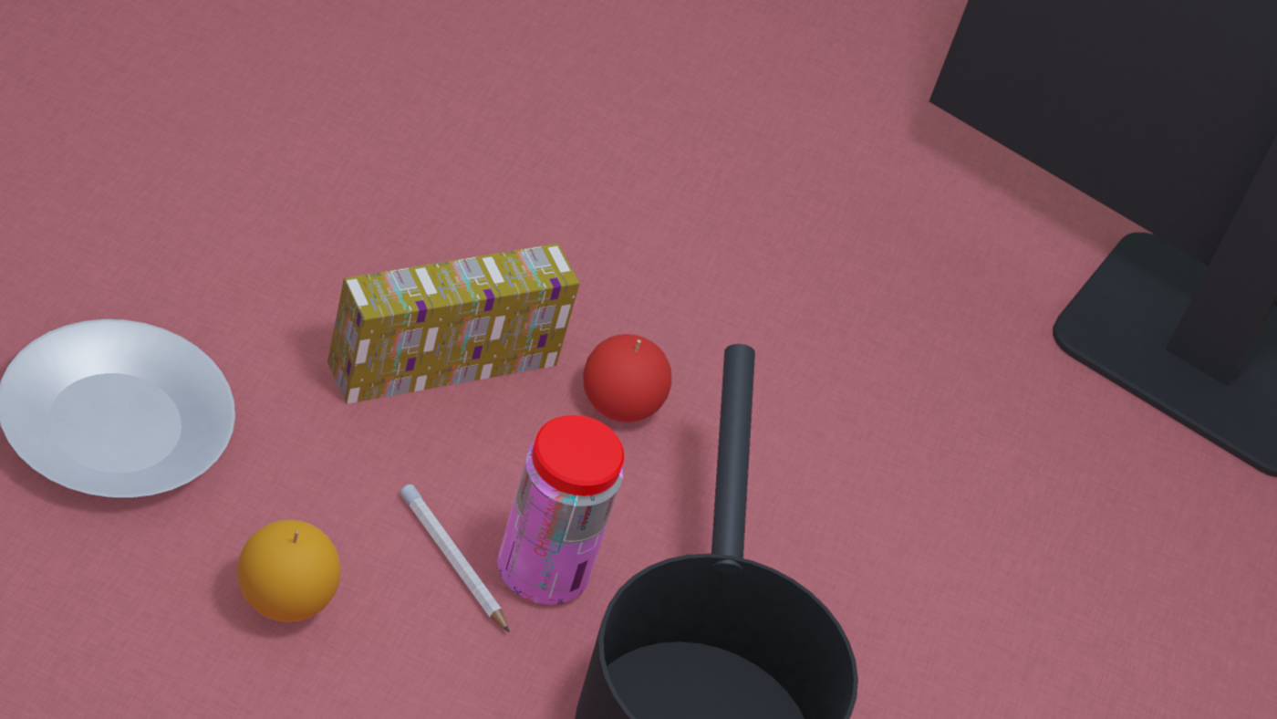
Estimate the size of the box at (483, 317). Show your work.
Physical size ≈ 17.5 cm
Edge pixels: (331, 343), (574, 302)
Size in the image = √((574 - 331)² + (343 - 302)²) = 246 px
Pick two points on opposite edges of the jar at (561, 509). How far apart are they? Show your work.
Physical size ≈ 6.3 cm
Edge pixels: (515, 495), (606, 524)
Size in the image = √((606 - 515)² + (524 - 495)²) = 96 px
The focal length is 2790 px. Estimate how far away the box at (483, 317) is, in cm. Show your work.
Distance from the camera = focal length · physical size / size in the image = 2790 · 17.5 / 246 = 198.5 cm
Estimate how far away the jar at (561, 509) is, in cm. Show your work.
Distance from the camera = focal length · physical size / size in the image = 2790 · 6.3 / 96 = 183.1 cm
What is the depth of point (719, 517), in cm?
185.4
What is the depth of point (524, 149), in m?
2.195
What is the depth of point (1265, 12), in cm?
199.4
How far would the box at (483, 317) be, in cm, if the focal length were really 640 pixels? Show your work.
Distance from the camera = focal length · physical size / size in the image = 640 · 17.5 / 246 = 45.5 cm
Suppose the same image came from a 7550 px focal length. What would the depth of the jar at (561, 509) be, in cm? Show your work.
Distance from the camera = focal length · physical size / size in the image = 7550 · 6.3 / 96 = 495.5 cm
